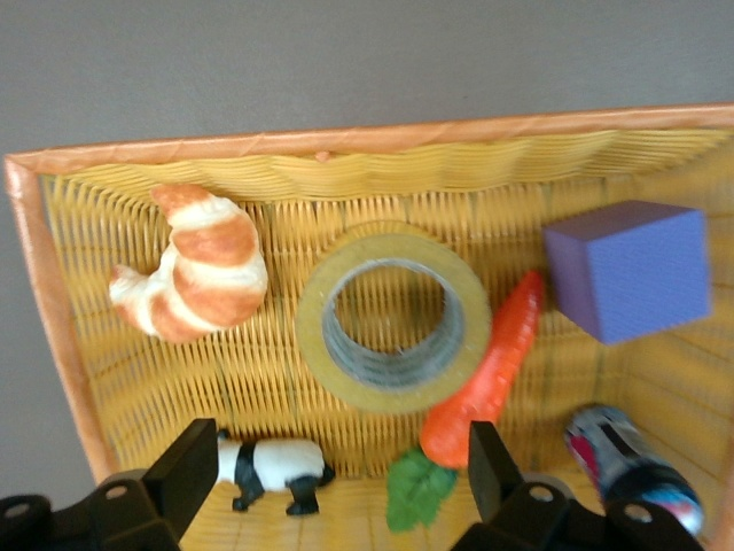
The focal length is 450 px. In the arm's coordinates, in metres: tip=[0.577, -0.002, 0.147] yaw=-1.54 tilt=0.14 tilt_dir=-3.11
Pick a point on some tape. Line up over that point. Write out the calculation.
Tape: at (393, 317)
Spot straight below the gripper: (355, 322)
Offset right in the picture ≈ 0.027 m
Offset up in the picture ≈ 0.003 m
Picture right, in the arm's axes = (cos(yaw), sin(yaw)) = (cos(-1.54), sin(-1.54)) = (0.031, -1.000)
Picture up, in the arm's axes = (-sin(yaw), cos(yaw)) = (1.000, 0.031)
Move = offset right · picture right + offset up · picture up = 0.027 · (0.031, -1.000) + 0.003 · (1.000, 0.031) = (0.004, -0.027) m
New position = tip + move = (0.577, -0.002) + (0.004, -0.027) = (0.581, -0.029) m
Distance to move = √(0.004² + (-0.027)²) = 0.027 m
Lined up to begin with (within 0.02 m)? 0.027 ≥ 0.02, so no
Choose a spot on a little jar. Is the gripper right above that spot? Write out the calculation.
Little jar: at (633, 467)
Spot straight below the gripper: (355, 322)
Offset right in the picture ≈ 0.164 m
Offset up in the picture ≈ -0.072 m
Picture right, in the arm's axes = (cos(yaw), sin(yaw)) = (cos(-1.54), sin(-1.54)) = (0.031, -1.000)
Picture up, in the arm's axes = (-sin(yaw), cos(yaw)) = (1.000, 0.031)
Move = offset right · picture right + offset up · picture up = 0.164 · (0.031, -1.000) + (-0.072) · (1.000, 0.031) = (-0.067, -0.166) m
New position = tip + move = (0.577, -0.002) + (-0.067, -0.166) = (0.510, -0.168) m
Distance to move = √((-0.067)² + (-0.166)²) = 0.179 m
Lined up (within 0.02 m)? 0.179 ≥ 0.02, so no
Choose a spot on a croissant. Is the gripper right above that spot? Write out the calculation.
Croissant: at (198, 279)
Spot straight below the gripper: (355, 322)
Offset right in the picture ≈ -0.084 m
Offset up in the picture ≈ 0.045 m
Picture right, in the arm's axes = (cos(yaw), sin(yaw)) = (cos(-1.54), sin(-1.54)) = (0.031, -1.000)
Picture up, in the arm's axes = (-sin(yaw), cos(yaw)) = (1.000, 0.031)
Move = offset right · picture right + offset up · picture up = -0.084 · (0.031, -1.000) + 0.045 · (1.000, 0.031) = (0.042, 0.085) m
New position = tip + move = (0.577, -0.002) + (0.042, 0.085) = (0.619, 0.083) m
Distance to move = √(0.042² + 0.085²) = 0.095 m
Lined up (within 0.02 m)? 0.095 ≥ 0.02, so no
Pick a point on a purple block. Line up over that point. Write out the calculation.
Purple block: at (627, 269)
Spot straight below the gripper: (355, 322)
Offset right in the picture ≈ 0.148 m
Offset up in the picture ≈ 0.047 m
Picture right, in the arm's axes = (cos(yaw), sin(yaw)) = (cos(-1.54), sin(-1.54)) = (0.031, -1.000)
Picture up, in the arm's axes = (-sin(yaw), cos(yaw)) = (1.000, 0.031)
Move = offset right · picture right + offset up · picture up = 0.148 · (0.031, -1.000) + 0.047 · (1.000, 0.031) = (0.052, -0.147) m
New position = tip + move = (0.577, -0.002) + (0.052, -0.147) = (0.629, -0.149) m
Distance to move = √(0.052² + (-0.147)²) = 0.156 m
Lined up to begin with (within 0.02 m)? 0.156 ≥ 0.02, so no
